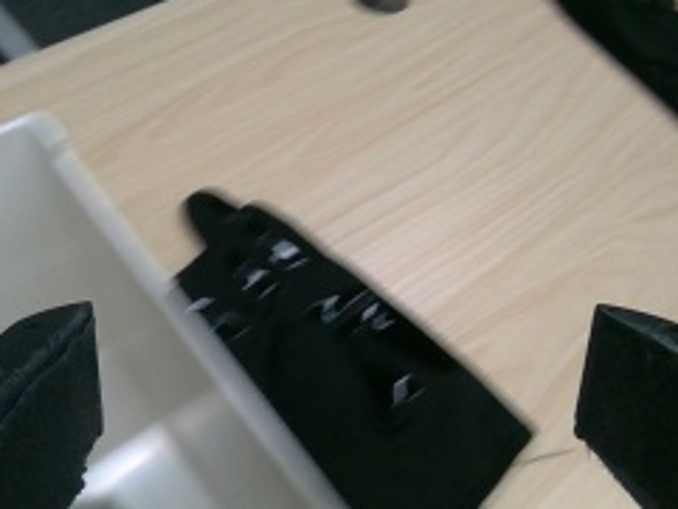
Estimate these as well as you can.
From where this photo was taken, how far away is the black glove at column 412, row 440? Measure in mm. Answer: That's 278 millimetres.
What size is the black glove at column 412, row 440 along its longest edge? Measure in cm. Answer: My estimate is 18.2 centimetres.
